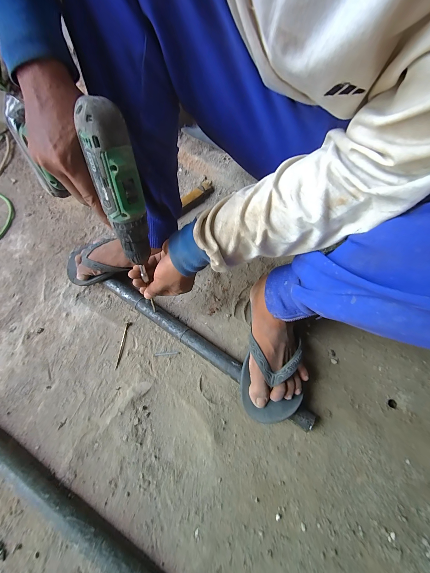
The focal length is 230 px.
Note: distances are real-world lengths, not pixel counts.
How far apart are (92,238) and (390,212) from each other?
61.3 cm

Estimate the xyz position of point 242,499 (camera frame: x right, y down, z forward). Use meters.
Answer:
(0.041, 0.323, 0.349)

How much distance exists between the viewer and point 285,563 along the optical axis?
316 mm

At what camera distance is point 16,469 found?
0.358 metres

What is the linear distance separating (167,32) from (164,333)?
44.0 centimetres

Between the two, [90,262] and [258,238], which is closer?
[258,238]

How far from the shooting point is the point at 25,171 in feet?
2.343

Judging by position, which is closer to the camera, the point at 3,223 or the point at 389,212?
the point at 389,212

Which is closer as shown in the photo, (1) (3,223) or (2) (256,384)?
(2) (256,384)

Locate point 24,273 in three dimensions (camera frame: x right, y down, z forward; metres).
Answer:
(-0.456, -0.032, 0.550)

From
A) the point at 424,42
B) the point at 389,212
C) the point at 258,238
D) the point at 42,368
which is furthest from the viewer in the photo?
the point at 42,368

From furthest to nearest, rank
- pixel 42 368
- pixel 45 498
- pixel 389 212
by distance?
pixel 42 368
pixel 45 498
pixel 389 212

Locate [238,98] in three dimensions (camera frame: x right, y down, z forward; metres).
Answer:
(0.031, -0.250, 0.307)

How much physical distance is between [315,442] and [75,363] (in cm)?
45.6

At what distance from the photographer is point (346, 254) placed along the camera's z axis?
0.815 feet

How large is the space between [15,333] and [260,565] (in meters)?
0.588

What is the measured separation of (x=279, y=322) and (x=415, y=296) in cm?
21.0

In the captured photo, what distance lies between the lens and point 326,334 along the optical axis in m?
0.455

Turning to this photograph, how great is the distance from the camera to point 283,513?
0.340 meters

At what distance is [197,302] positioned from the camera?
49.5 cm

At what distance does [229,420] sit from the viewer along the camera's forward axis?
15.43 inches

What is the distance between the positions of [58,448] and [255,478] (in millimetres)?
332

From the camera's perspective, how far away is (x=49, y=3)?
0.733 ft
